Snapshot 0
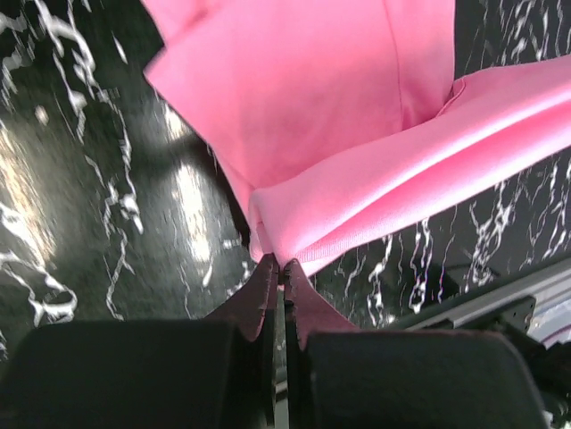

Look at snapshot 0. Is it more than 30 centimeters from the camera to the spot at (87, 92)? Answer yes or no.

no

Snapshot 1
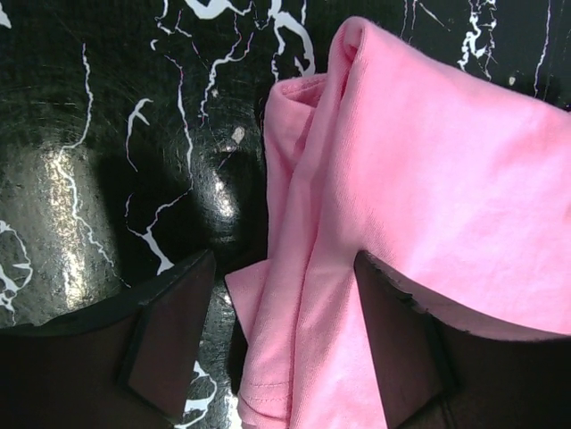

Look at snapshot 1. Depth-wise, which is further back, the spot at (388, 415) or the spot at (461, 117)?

spot at (461, 117)

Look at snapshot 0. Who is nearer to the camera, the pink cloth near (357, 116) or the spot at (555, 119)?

spot at (555, 119)

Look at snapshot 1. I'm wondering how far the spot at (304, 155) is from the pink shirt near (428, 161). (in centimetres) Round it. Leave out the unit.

5

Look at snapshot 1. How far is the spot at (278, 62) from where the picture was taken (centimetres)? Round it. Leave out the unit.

14

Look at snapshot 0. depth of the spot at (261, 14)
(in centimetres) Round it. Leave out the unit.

23

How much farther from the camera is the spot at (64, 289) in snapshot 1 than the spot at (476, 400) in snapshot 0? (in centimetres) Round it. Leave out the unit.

11

